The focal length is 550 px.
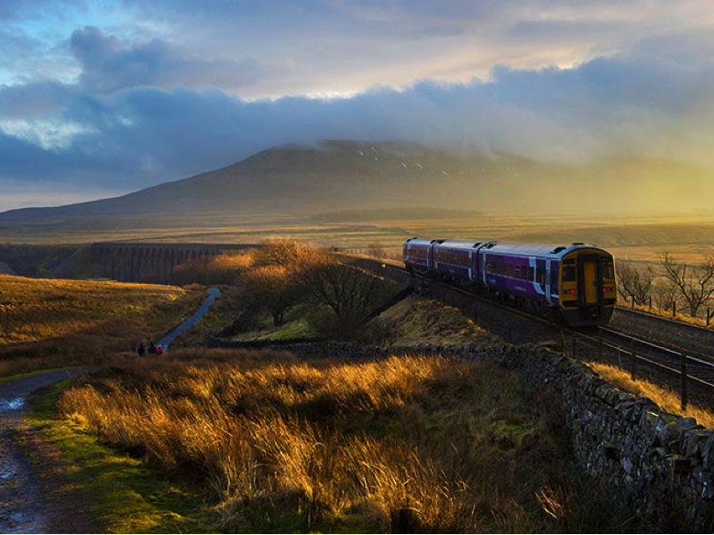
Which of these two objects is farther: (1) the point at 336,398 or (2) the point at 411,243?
(2) the point at 411,243

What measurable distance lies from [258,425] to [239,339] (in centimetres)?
4015

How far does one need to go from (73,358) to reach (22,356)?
292 centimetres

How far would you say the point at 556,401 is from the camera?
39.8ft

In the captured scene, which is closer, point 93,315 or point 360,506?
point 360,506

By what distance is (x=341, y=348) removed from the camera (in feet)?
86.0

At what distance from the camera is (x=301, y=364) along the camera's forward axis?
67.3 ft

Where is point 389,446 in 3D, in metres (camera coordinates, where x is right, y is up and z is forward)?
(0.49, -2.76, 8.47)

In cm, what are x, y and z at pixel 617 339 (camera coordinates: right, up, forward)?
(1056, -292, 2234)

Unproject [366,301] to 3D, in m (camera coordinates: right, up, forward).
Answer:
(0.74, -2.77, 44.16)

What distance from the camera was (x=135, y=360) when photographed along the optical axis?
2705cm

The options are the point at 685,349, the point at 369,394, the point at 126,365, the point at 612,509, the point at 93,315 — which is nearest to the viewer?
the point at 612,509

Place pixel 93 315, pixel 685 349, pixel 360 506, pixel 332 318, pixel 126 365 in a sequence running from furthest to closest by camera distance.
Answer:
pixel 93 315
pixel 332 318
pixel 126 365
pixel 685 349
pixel 360 506

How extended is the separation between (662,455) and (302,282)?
4494 cm

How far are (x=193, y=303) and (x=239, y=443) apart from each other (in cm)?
6438

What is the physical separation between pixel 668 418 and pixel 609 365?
11093mm

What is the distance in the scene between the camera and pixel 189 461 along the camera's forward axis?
26.3ft

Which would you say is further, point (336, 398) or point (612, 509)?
point (336, 398)

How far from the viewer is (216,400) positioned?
40.6ft

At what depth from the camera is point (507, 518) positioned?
5.71 meters

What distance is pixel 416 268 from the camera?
54.8 meters

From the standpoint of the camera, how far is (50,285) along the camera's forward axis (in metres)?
64.3

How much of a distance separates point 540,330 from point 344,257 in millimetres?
38283
